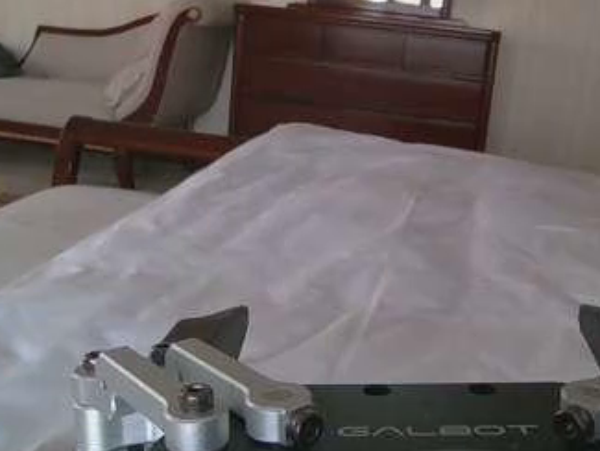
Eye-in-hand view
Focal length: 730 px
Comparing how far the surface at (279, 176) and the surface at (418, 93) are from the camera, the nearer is the surface at (279, 176).
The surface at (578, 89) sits 3.3 metres from the camera.
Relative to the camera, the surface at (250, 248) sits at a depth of 0.9 metres.
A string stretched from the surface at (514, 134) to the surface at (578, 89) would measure 0.4 metres.
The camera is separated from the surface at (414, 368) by 0.7 metres.
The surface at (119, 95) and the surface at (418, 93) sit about 1.3 metres from each other.
